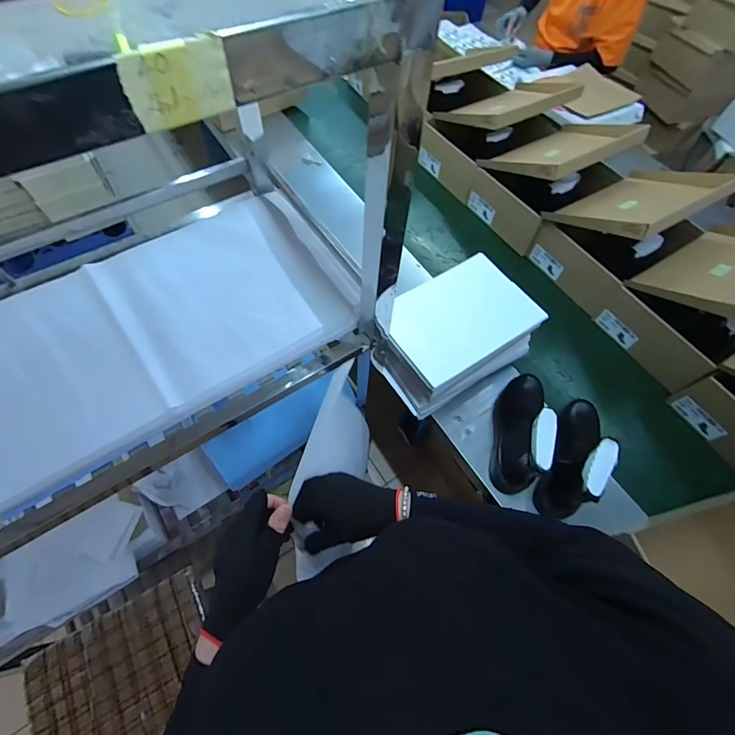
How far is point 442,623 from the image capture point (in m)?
0.45

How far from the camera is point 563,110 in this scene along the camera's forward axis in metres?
1.20

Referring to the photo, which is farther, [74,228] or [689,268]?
[689,268]

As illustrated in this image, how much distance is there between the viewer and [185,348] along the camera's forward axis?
592mm

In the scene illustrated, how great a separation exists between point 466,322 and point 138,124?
2.376 ft

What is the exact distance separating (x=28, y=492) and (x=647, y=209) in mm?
1258

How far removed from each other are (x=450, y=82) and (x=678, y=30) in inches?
47.09

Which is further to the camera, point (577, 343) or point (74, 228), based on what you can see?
point (577, 343)

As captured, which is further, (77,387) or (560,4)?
(560,4)

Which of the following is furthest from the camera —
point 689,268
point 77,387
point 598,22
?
point 598,22

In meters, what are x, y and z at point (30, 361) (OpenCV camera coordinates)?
(-0.515, -0.010, 0.582)

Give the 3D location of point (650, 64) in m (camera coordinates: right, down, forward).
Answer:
(1.280, -1.368, 1.722)

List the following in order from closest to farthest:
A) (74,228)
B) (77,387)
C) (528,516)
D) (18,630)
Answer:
1. (528,516)
2. (77,387)
3. (74,228)
4. (18,630)

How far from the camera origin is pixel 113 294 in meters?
0.63

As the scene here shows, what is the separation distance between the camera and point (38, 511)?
51.2 cm

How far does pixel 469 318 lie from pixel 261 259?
45.9cm

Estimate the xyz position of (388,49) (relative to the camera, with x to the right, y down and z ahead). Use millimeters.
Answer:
(16, -237, 284)

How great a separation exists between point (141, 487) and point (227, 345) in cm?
48.1

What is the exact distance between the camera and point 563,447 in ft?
2.31

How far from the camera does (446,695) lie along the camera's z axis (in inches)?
16.90

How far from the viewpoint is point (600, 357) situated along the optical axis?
3.152 ft

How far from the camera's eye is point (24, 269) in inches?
25.86

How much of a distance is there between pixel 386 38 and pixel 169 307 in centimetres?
50.4
